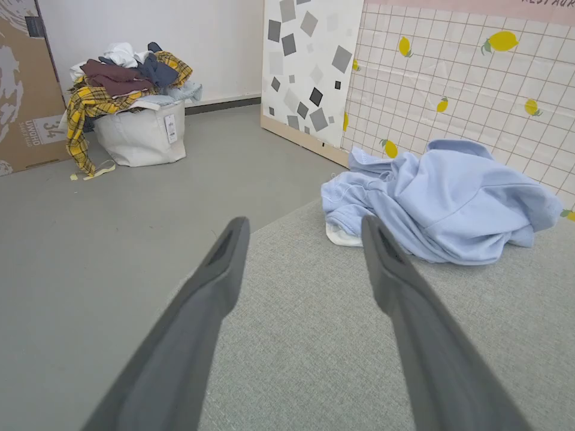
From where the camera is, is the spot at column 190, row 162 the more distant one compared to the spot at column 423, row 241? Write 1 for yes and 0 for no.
1

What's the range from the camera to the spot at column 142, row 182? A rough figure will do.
about 1169 millimeters

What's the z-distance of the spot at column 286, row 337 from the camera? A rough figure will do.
about 243 millimeters

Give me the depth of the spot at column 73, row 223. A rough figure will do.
about 947 millimeters

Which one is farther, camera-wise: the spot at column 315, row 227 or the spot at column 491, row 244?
the spot at column 315, row 227

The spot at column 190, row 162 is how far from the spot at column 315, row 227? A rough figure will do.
about 1104 millimeters

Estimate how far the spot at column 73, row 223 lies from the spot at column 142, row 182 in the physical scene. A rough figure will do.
about 297 millimeters

